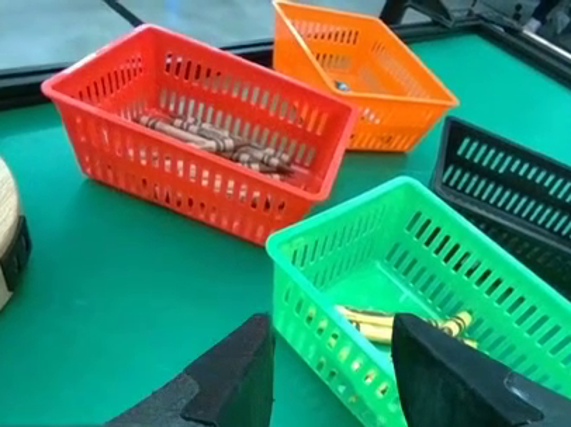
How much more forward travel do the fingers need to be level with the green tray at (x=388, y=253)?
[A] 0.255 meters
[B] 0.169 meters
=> B
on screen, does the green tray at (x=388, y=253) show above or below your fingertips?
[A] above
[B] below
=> A
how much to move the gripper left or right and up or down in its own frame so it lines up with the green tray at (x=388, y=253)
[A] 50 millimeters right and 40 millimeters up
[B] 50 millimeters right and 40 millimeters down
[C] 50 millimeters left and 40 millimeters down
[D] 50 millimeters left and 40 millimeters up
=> B
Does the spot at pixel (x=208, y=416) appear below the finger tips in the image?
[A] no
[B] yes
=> B
